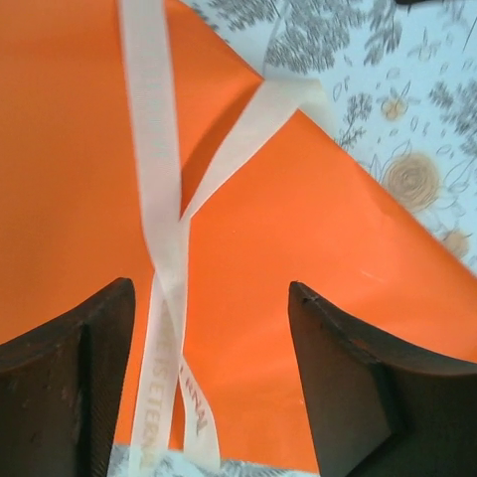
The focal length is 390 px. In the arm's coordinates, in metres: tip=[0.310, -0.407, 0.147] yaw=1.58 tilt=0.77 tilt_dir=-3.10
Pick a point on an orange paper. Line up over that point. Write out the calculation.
Orange paper: at (55, 231)
Going straight down, the gripper lands at: (217, 255)
Error right in the picture ~ -0.095 m
Error up in the picture ~ 0.016 m
Picture right, in the arm's axes = (cos(yaw), sin(yaw)) = (cos(1.58), sin(1.58)) = (-0.009, 1.000)
Picture up, in the arm's axes = (-sin(yaw), cos(yaw)) = (-1.000, -0.009)
Move = error right * picture right + error up * picture up = -0.095 * (-0.009, 1.000) + 0.016 * (-1.000, -0.009) = (-0.015, -0.095) m
Target = tip + move = (0.310, -0.407) + (-0.015, -0.095) = (0.295, -0.502) m
Length of the move = sqrt((-0.015)**2 + (-0.095)**2) = 0.096 m
Lined up before the move (within 0.02 m)? 0.096 >= 0.02, so no
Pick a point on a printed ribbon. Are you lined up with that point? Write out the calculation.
Printed ribbon: at (277, 99)
Going straight down, the gripper lands at: (217, 255)
Error right in the picture ~ 0.035 m
Error up in the picture ~ 0.091 m
Picture right, in the arm's axes = (cos(yaw), sin(yaw)) = (cos(1.58), sin(1.58)) = (-0.009, 1.000)
Picture up, in the arm's axes = (-sin(yaw), cos(yaw)) = (-1.000, -0.009)
Move = error right * picture right + error up * picture up = 0.035 * (-0.009, 1.000) + 0.091 * (-1.000, -0.009) = (-0.091, 0.034) m
Target = tip + move = (0.310, -0.407) + (-0.091, 0.034) = (0.219, -0.373) m
Length of the move = sqrt((-0.091)**2 + 0.034**2) = 0.097 m
Lined up (within 0.02 m)? 0.097 >= 0.02, so no
